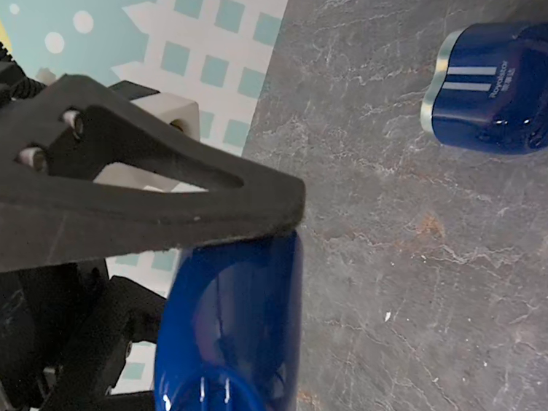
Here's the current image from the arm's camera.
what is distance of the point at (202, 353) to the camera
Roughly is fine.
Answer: 95 mm
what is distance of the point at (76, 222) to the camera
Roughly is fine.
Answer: 102 mm
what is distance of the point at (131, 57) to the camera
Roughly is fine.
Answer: 564 mm
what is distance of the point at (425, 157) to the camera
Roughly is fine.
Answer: 316 mm
